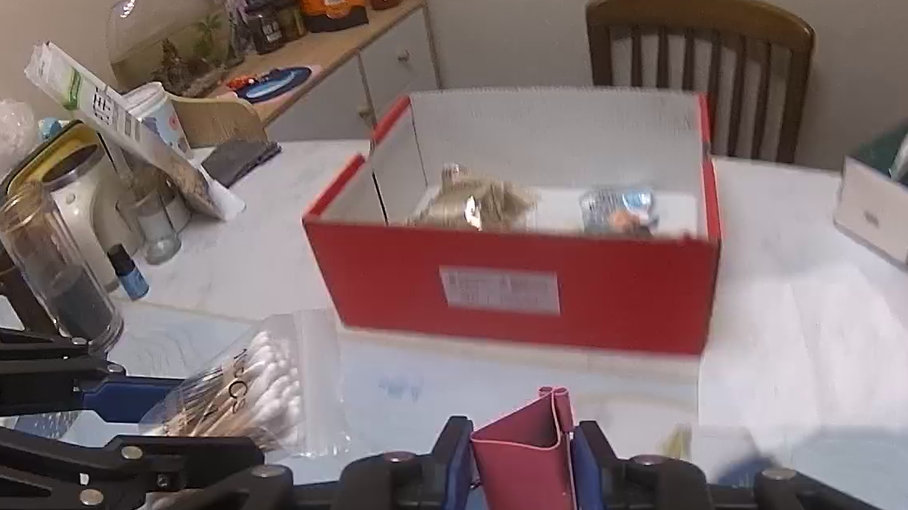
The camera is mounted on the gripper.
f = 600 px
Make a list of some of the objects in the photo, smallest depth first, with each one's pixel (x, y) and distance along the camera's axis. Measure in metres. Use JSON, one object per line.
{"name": "red cardboard box", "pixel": [550, 281], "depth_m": 0.386}
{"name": "small blue bottle", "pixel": [133, 283], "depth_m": 0.530}
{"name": "clear glass bottle", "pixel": [162, 242], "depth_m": 0.577}
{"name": "brown wooden chair", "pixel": [213, 121], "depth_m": 0.762}

